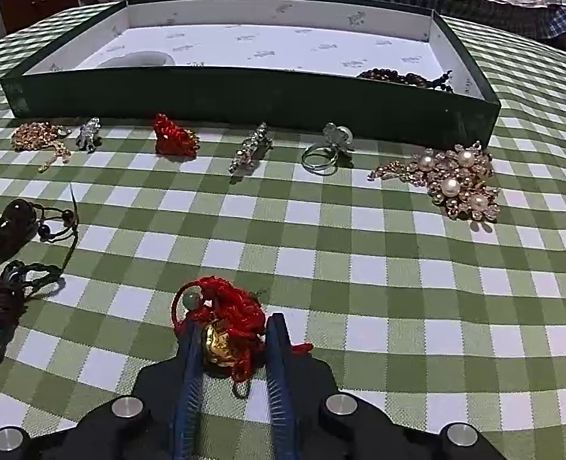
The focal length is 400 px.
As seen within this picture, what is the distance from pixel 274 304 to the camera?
142 mm

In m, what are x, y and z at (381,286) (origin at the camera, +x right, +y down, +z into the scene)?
(0.038, 0.021, 0.150)

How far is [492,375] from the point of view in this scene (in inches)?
4.80

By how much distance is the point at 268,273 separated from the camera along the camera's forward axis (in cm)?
15.3

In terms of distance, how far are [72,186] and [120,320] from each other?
3.68 inches

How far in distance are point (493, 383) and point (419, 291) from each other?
4.7 cm

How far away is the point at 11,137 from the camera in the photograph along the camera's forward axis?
8.96 inches

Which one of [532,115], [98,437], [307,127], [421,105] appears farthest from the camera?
[532,115]

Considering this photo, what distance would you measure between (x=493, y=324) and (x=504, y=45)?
0.417 m

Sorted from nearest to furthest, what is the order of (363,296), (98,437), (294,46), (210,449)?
(98,437), (210,449), (363,296), (294,46)

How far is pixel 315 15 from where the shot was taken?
1.173 ft

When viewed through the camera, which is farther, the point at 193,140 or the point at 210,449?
the point at 193,140

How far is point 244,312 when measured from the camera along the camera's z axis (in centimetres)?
12.2

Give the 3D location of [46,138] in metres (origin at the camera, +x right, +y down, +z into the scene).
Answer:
(-0.149, -0.060, 0.217)

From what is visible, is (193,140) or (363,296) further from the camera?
(193,140)

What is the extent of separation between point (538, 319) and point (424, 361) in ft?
0.195

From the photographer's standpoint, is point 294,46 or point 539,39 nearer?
point 294,46

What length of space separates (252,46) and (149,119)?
139 mm

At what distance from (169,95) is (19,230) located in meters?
0.116

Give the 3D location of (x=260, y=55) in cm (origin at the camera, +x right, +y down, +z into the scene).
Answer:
(-1.6, -14.4, 30.6)

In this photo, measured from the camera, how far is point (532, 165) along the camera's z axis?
21.4 centimetres

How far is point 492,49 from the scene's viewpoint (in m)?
0.375

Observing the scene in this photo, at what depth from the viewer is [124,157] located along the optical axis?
0.675 feet
